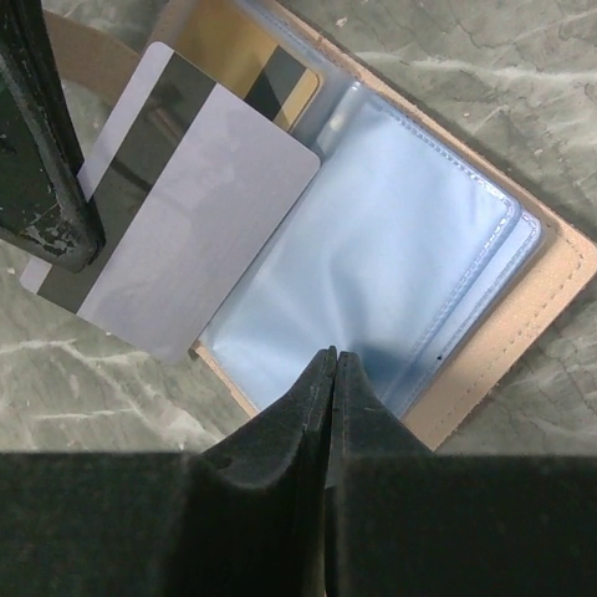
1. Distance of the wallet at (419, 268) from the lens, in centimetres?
Estimated at 14.2 cm.
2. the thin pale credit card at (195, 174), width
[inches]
Close to 2.1 in.
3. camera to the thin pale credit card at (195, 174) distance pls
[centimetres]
Looks like 15.1 cm.
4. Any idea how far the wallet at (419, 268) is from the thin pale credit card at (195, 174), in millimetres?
Roughly 68 mm in a straight line.
